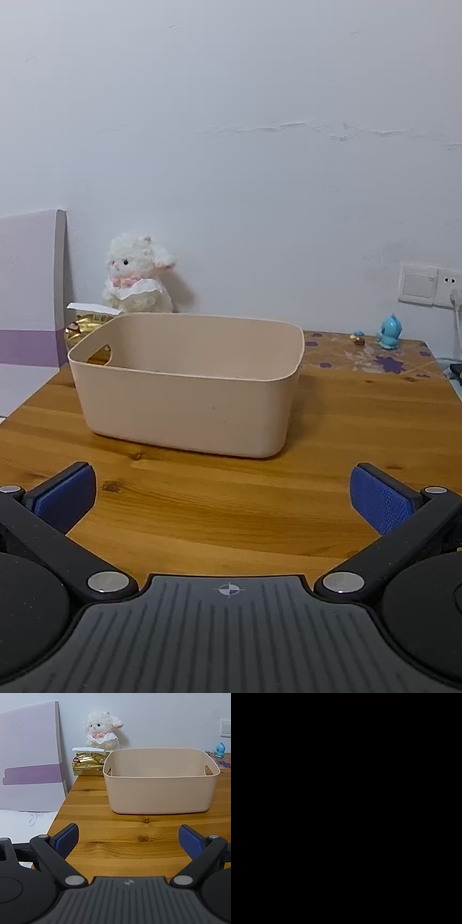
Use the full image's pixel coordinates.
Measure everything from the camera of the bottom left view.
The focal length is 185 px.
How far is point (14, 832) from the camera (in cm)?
75.3
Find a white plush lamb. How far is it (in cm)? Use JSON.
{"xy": [102, 732], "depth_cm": 71.4}
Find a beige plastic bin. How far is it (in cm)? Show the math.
Location: (159, 791)
Edge pixels: (105, 781), (216, 781)
Apparent span = 216 - 105 = 111 px
Real span ≈ 25.6 cm
Distance from the camera = focal length × real span / apparent span = 185 × 25.6 / 111 = 42.7 cm
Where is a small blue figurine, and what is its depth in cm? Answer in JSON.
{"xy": [219, 749], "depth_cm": 76.9}
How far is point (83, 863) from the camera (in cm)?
33.5
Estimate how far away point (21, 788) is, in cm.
82.6
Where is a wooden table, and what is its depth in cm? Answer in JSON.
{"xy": [162, 839], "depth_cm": 38.6}
